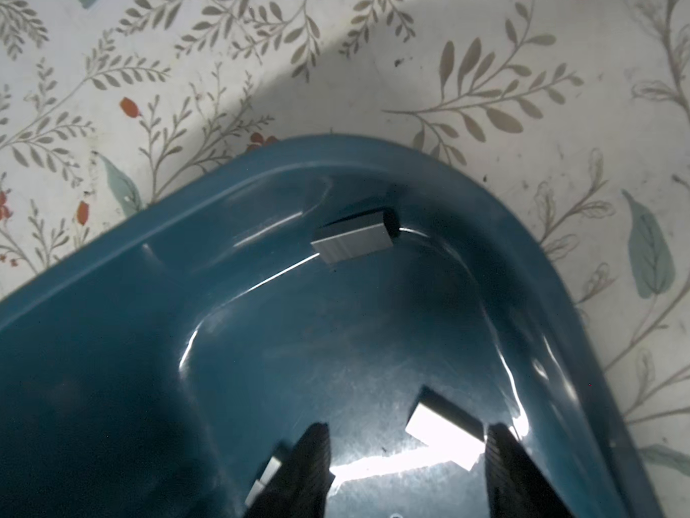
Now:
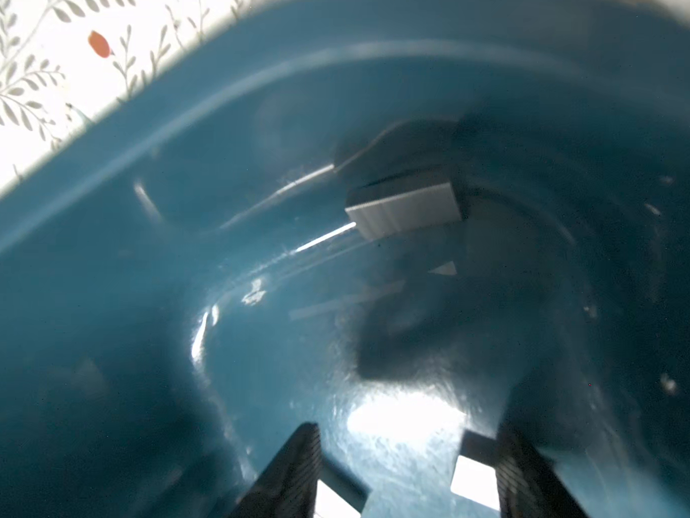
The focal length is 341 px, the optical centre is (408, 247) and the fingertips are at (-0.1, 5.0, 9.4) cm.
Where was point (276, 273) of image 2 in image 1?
[253, 297]
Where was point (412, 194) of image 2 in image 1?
[359, 231]
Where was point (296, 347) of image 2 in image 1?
[269, 357]
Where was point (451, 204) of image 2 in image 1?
[386, 236]
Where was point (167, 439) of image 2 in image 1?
[153, 451]
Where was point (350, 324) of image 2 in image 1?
[314, 335]
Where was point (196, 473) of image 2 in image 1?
[174, 482]
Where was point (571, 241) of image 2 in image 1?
[465, 267]
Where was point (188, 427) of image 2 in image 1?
[172, 438]
